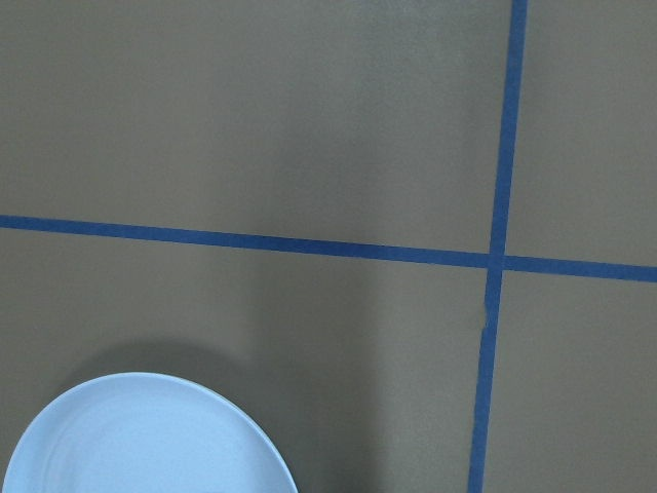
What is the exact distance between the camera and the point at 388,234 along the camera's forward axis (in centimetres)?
32.7

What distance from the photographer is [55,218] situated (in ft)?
1.183

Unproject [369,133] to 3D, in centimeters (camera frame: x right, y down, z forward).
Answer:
(2.7, -7.7, 32.6)

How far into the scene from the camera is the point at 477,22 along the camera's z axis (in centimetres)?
31.4

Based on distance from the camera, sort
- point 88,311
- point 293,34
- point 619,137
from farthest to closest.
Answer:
1. point 88,311
2. point 293,34
3. point 619,137

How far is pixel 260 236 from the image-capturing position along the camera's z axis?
1.113 feet

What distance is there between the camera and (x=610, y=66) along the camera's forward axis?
0.304 m

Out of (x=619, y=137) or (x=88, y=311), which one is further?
(x=88, y=311)

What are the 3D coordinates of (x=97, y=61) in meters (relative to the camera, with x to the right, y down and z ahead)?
(-0.173, -0.137, 0.352)

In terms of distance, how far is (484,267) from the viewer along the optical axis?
0.318 metres

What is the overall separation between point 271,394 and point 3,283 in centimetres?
22.7

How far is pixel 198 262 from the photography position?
34.6cm

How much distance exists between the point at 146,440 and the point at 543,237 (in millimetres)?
316

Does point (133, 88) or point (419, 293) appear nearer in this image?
point (419, 293)

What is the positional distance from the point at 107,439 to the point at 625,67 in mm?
442

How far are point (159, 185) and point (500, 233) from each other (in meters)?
0.243

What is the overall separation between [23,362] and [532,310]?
38.0 centimetres

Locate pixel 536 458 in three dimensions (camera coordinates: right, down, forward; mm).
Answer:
(138, 143, 317)

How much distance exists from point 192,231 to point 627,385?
313mm

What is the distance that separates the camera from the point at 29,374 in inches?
14.52

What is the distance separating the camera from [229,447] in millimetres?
339

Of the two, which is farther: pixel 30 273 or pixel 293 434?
pixel 30 273

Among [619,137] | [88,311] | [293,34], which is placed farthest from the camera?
[88,311]
